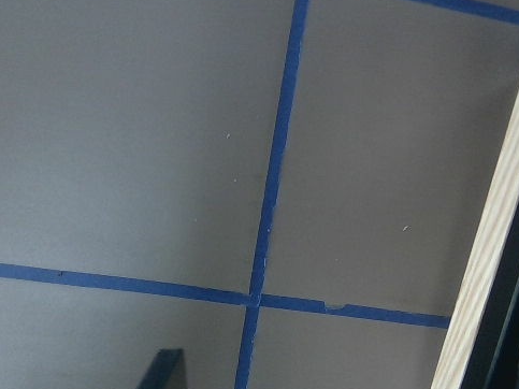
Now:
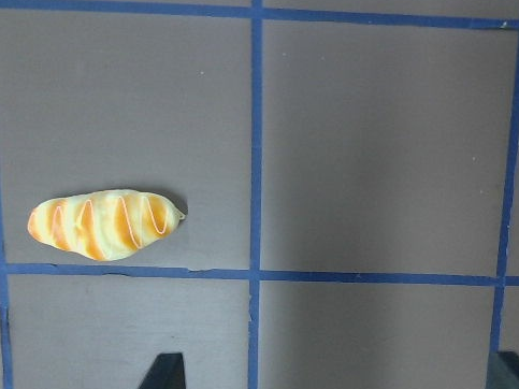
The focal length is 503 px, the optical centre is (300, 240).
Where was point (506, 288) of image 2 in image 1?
[261, 310]
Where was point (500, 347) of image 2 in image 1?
[247, 385]
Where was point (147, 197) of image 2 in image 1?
out of view
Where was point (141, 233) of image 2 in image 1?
out of view
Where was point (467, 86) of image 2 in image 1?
[225, 36]
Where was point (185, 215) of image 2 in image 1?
out of view
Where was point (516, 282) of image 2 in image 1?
[274, 302]
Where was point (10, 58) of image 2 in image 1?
out of view
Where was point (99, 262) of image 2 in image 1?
out of view
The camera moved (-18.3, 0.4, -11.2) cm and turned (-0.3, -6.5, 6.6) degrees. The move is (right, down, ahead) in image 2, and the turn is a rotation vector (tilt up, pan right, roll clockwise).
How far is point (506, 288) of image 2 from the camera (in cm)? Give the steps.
In image 1: (261, 310)
Lens distortion: small
With the camera's turn undone = (261, 310) rotated by (0.3, 6.5, -6.6) degrees = (326, 308)
Shift in x = 326 - 506 = -180 px
Pixels from centre = 326 - 300 = 26 px
Depth = (focal length × move right - pixels from centre × move ahead) / shift = (503 × (-18.3) - 26 × (-11.2)) / (-180) = (-9204.9 - (-291.2)) / (-180) = -8913.7 / (-180) = 49.5 cm
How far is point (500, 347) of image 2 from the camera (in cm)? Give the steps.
In image 1: (247, 385)
Lens distortion: small
With the camera's turn undone = (247, 385) rotated by (0.3, 6.5, -6.6) degrees = (321, 383)
Shift in x = 321 - 500 = -179 px
Pixels from centre = 321 - 300 = 21 px
Depth = (focal length × move right - pixels from centre × move ahead) / shift = (503 × (-18.3) - 21 × (-11.2)) / (-179) = (-9204.9 - (-235.2)) / (-179) = -8969.7 / (-179) = 50.1 cm
